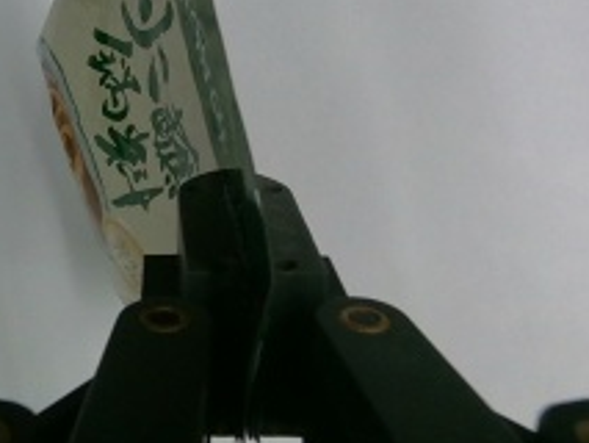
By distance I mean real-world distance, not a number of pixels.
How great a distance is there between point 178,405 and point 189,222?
3.6cm

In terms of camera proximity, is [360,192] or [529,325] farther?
[529,325]

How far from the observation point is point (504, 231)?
0.334m

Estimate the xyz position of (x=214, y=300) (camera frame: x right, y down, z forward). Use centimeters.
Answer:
(-1.1, 1.0, 8.0)

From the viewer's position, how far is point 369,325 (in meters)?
0.073

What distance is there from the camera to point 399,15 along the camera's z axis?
0.301 m

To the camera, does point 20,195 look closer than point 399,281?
Yes

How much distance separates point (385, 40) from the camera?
0.299 meters

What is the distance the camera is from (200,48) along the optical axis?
3.43 inches

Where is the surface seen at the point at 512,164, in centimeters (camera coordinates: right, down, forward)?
(10.9, -3.0, 33.4)

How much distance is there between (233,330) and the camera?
0.265 feet

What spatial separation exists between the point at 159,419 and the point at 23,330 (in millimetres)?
206

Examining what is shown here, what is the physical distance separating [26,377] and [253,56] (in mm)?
170

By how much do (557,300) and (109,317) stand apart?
23.6cm

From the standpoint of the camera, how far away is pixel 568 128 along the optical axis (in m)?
0.348

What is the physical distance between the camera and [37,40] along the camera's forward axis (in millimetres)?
228

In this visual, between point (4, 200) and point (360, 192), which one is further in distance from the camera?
point (360, 192)

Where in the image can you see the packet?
(147, 114)
